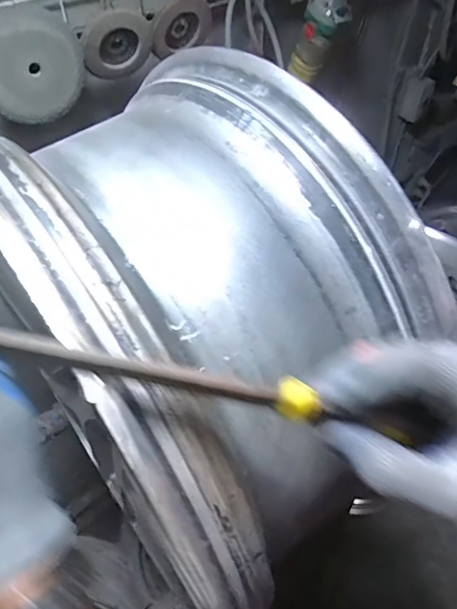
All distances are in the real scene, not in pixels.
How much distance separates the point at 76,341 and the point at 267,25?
662 millimetres

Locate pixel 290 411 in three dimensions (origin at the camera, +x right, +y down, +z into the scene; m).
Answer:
(0.031, 0.054, 0.235)

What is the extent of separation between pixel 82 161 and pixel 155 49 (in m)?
0.381

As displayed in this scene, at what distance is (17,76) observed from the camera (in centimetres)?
52.5

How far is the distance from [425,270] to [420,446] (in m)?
0.127

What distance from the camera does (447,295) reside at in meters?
0.315

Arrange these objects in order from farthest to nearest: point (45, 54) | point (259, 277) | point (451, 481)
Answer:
point (45, 54)
point (259, 277)
point (451, 481)

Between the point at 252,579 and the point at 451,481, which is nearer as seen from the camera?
the point at 451,481

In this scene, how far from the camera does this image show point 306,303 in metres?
0.307

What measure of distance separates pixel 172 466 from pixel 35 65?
1.652 ft

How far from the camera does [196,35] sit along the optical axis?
629 millimetres

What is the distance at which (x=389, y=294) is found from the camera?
31.6 centimetres

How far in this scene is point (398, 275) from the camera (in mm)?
319

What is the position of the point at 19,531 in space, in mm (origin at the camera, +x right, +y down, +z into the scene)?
(-90, 98, 199)

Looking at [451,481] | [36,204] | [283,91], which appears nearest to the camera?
[451,481]

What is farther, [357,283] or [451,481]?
[357,283]

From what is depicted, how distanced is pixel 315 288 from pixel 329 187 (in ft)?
0.228

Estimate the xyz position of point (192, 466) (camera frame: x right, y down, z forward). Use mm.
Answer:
(-19, 86, 247)

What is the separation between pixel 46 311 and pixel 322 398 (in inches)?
5.53

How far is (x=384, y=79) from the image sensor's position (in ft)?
3.473

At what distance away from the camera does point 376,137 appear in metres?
1.229

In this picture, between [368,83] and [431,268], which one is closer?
[431,268]

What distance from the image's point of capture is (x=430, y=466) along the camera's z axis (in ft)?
0.743
